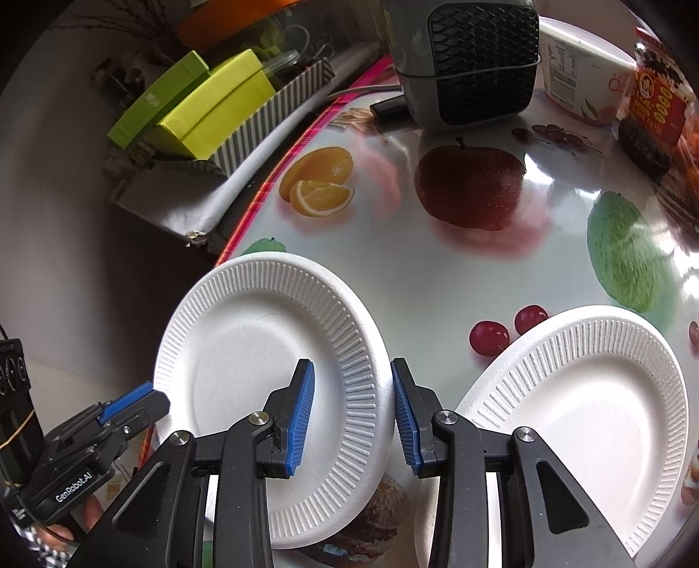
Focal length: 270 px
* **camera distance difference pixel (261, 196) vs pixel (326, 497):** 12 centimeters
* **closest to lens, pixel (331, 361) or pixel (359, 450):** pixel (359, 450)
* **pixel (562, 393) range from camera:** 9 centimeters
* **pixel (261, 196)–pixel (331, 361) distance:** 17 centimeters
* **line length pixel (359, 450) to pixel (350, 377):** 3 centimeters
